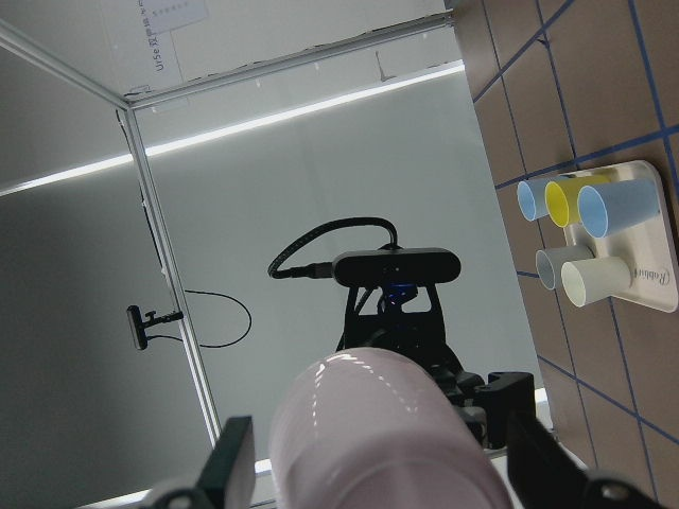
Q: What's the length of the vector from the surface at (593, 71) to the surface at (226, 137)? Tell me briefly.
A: Best guess: 1.87 metres.
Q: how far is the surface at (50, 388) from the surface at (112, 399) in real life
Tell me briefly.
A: Estimated: 0.32 metres.
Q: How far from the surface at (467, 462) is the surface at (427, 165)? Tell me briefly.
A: Straight line: 2.28 metres.
